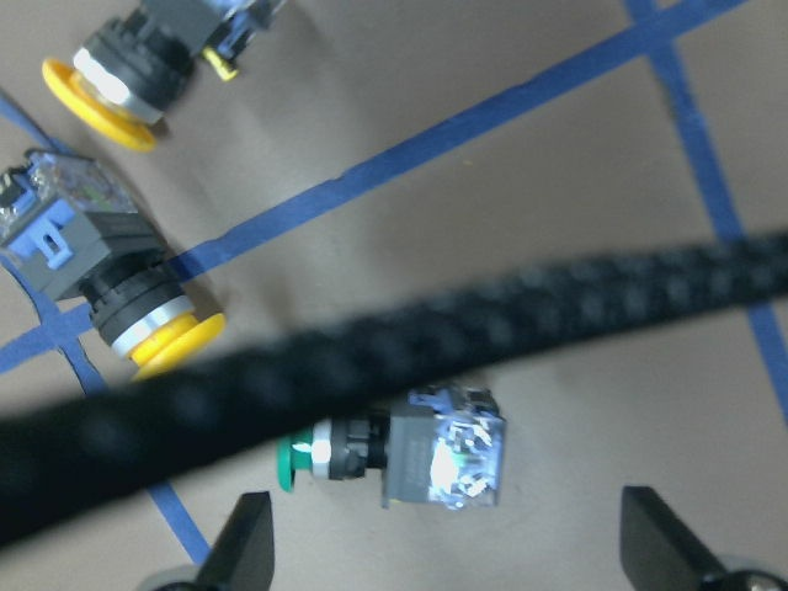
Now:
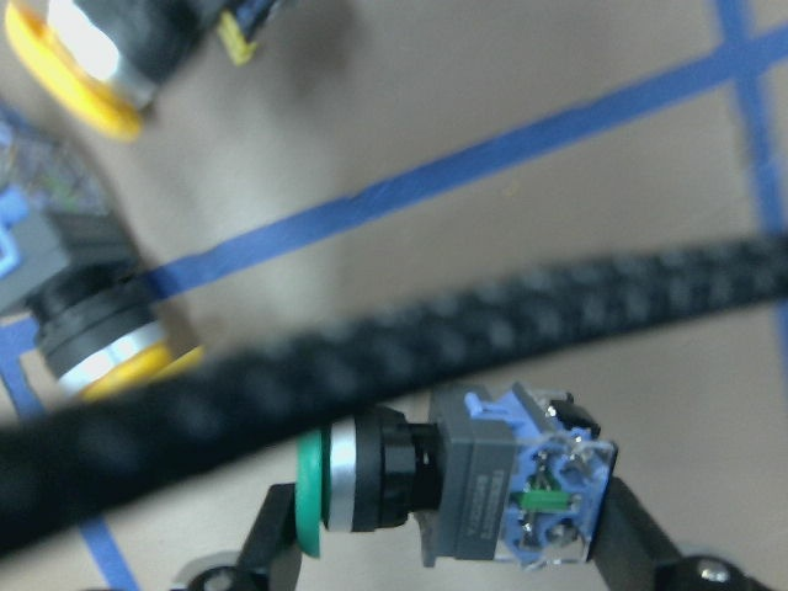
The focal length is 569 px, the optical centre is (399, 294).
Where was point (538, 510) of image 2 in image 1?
moved
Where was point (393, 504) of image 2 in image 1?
moved
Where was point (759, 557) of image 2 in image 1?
out of view
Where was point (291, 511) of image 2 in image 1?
on the gripper
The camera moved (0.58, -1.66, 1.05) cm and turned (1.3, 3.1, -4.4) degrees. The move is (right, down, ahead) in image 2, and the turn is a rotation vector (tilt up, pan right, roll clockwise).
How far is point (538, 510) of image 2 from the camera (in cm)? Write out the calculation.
In image 1: it moved, so can't triangulate
Depth ≈ 13.3 cm
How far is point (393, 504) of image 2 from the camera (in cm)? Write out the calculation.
In image 1: it moved, so can't triangulate
Depth ≈ 13.2 cm
